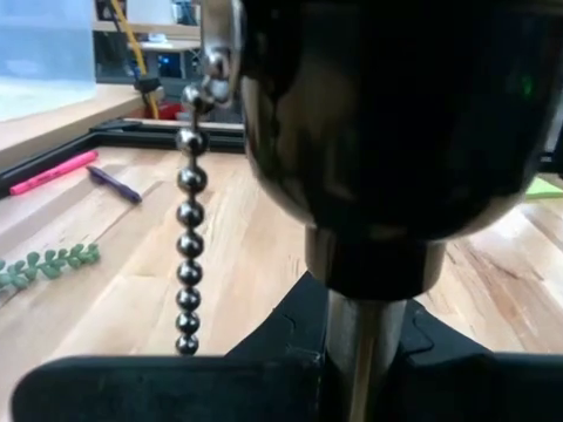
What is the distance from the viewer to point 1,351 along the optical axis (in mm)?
213

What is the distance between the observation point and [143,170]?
0.441 m

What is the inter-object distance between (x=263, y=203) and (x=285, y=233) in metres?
0.059

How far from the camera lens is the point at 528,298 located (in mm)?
261

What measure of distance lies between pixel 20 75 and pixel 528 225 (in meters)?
0.801

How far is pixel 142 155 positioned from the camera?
484 millimetres

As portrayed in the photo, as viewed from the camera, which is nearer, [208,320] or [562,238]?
[208,320]

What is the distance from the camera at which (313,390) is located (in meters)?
0.035

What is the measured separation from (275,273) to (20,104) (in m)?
0.543

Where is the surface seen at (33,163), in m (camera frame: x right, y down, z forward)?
(-0.268, -0.051, 0.427)

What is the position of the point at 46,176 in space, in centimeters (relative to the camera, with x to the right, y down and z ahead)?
(-23.9, -3.5, 40.2)

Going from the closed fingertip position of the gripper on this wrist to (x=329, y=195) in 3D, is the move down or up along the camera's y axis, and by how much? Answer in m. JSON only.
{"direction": "up", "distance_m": 0.022}

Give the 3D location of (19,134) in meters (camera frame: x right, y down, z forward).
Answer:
(-0.323, -0.095, 0.488)

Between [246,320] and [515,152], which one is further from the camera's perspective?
[246,320]

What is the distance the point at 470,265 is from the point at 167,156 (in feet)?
1.210

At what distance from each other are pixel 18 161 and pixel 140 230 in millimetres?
246

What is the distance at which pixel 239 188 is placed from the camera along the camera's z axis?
40.8 cm

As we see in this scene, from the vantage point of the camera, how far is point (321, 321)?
0.068m

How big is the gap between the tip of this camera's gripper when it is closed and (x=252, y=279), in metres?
0.171

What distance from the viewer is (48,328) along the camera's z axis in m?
0.227

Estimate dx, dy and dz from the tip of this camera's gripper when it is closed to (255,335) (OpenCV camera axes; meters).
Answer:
(-0.022, 0.001, -0.044)

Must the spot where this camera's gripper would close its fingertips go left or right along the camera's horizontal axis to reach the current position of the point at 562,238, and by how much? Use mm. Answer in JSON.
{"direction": "right", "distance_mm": 246}

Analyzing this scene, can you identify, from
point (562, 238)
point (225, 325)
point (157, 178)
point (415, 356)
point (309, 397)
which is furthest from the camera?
point (157, 178)

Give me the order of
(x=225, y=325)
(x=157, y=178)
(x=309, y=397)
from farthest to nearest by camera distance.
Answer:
(x=157, y=178), (x=225, y=325), (x=309, y=397)

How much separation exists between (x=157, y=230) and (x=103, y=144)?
0.254 m

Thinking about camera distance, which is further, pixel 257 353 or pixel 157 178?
pixel 157 178

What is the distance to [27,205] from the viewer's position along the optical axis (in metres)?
0.358
